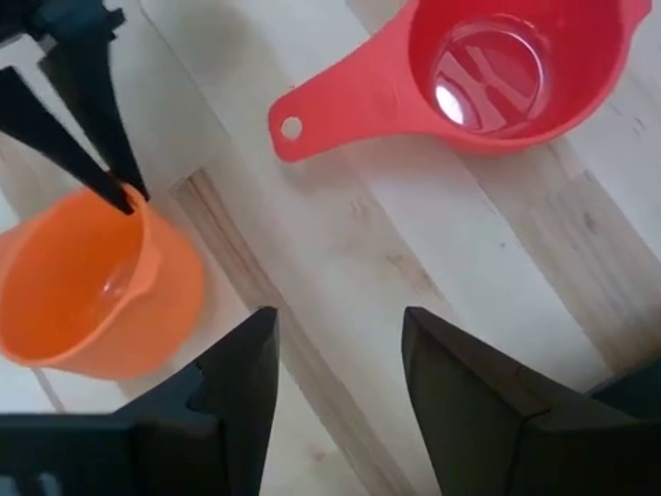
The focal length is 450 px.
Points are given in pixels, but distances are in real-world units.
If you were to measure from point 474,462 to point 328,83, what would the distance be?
0.157m

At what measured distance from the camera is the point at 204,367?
0.072 meters

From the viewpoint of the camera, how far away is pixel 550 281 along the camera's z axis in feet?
0.704

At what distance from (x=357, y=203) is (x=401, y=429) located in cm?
11.5

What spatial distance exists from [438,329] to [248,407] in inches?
1.65

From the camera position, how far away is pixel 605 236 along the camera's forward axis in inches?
8.33

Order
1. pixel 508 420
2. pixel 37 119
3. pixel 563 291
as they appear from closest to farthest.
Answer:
pixel 508 420
pixel 37 119
pixel 563 291

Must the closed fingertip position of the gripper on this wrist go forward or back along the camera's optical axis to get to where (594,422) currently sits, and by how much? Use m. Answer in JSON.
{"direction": "back", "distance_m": 0.050}

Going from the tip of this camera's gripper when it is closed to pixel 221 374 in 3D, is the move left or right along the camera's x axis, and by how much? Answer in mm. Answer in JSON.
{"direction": "left", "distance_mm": 20}

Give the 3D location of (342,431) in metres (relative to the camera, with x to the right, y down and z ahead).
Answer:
(0.006, 0.094, 0.229)

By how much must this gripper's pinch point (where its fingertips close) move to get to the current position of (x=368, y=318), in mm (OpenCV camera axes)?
(16, 16, 117)

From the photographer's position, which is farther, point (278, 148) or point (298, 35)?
point (298, 35)

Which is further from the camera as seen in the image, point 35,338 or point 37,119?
point 35,338

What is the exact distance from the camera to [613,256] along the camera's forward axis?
0.211 metres

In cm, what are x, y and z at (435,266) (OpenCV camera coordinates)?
(5.1, 0.9, 22.2)

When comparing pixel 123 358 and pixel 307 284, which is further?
pixel 307 284

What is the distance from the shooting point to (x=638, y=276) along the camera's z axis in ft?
0.686

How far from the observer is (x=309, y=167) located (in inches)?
9.07

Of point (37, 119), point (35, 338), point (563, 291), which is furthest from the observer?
point (563, 291)

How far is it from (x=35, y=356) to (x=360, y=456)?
0.522 ft

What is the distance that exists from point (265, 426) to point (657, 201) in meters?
0.208

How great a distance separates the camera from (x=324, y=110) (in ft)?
0.623

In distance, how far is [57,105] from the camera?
0.818ft

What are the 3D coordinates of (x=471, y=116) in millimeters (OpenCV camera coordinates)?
(66, -62, 215)

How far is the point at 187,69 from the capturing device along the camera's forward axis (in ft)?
0.783

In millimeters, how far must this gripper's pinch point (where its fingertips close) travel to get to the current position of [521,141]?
109

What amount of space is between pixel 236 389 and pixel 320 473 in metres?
0.190
